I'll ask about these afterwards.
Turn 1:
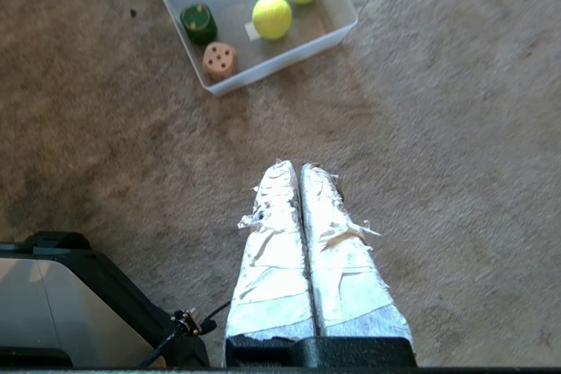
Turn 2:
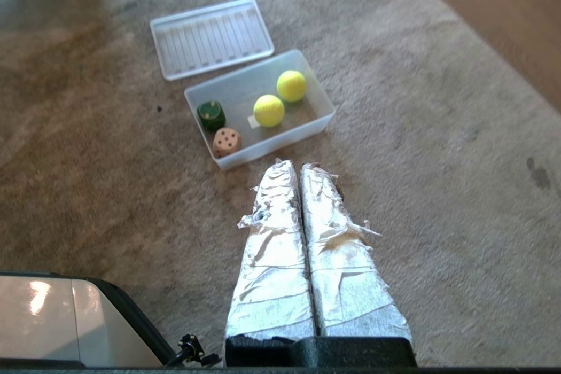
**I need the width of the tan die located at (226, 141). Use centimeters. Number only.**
5.8

